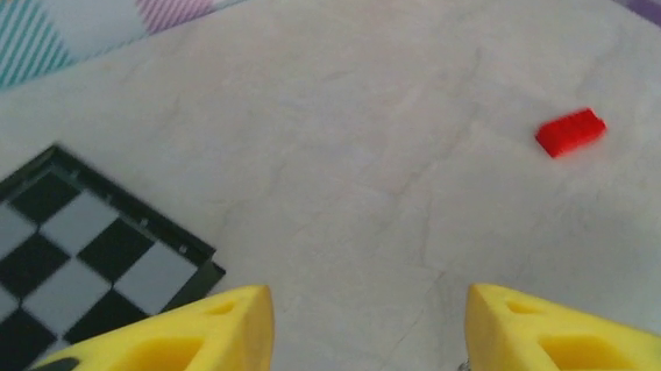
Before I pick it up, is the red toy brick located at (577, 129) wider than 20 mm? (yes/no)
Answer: yes
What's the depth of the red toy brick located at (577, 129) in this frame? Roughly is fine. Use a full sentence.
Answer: The red toy brick located at (577, 129) lies at roughly 45 cm from the camera.
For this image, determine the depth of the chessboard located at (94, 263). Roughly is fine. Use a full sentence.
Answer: The chessboard located at (94, 263) appears at a camera distance of 32 cm.
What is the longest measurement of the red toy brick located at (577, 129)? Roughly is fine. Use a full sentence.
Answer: At full length, the red toy brick located at (577, 129) measures close to 7 cm.
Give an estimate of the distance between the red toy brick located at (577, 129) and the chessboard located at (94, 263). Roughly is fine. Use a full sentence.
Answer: The direct distance between the red toy brick located at (577, 129) and the chessboard located at (94, 263) works out to 43 cm.
